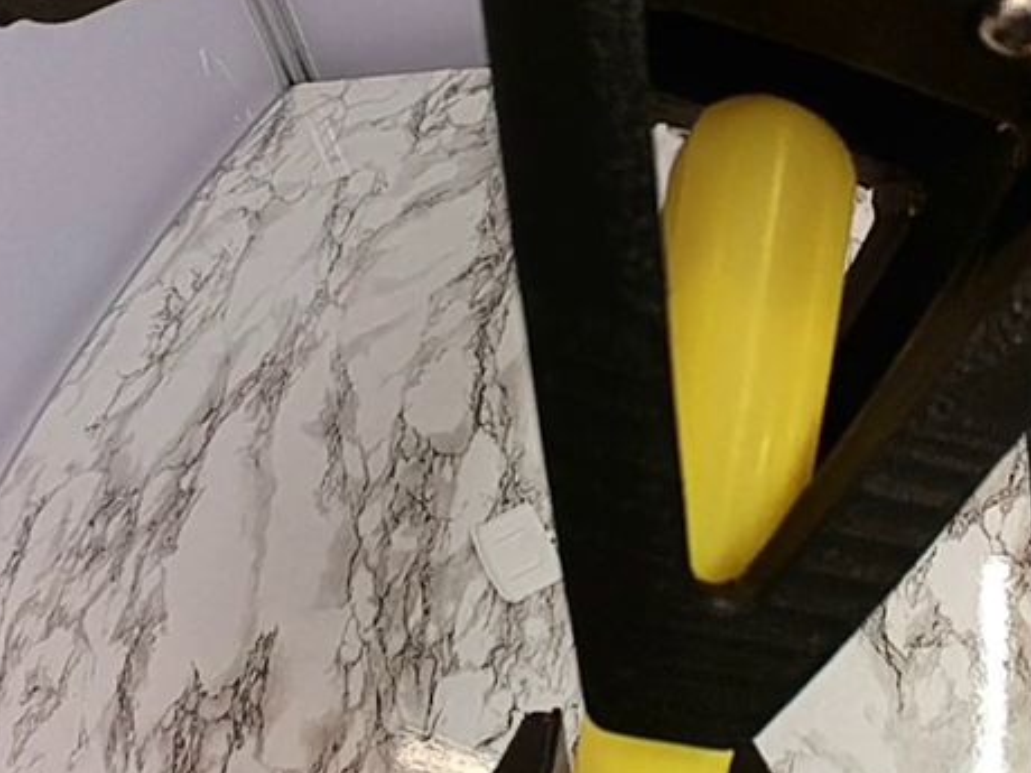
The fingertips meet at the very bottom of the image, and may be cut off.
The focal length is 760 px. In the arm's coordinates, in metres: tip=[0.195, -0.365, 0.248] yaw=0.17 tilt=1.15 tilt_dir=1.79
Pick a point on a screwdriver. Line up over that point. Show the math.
Screwdriver: pixel (756, 334)
Where the gripper would land: (631, 742)
Offset right in the picture ≈ 0.018 m
Offset up in the picture ≈ 0.017 m
Picture right, in the arm's axes = (cos(yaw), sin(yaw)) = (cos(0.17), sin(0.17)) = (0.986, 0.169)
Picture up, in the arm's axes = (-sin(yaw), cos(yaw)) = (-0.169, 0.986)
Move = offset right * picture right + offset up * picture up = 0.018 * (0.986, 0.169) + 0.017 * (-0.169, 0.986) = (0.015, 0.020) m
New position = tip + move = (0.195, -0.365) + (0.015, 0.020) = (0.210, -0.345) m
Length of the move = sqrt(0.015^2 + 0.020^2) = 0.025 m
Already lined up (within 0.02 m)? 0.025 >= 0.02, so no
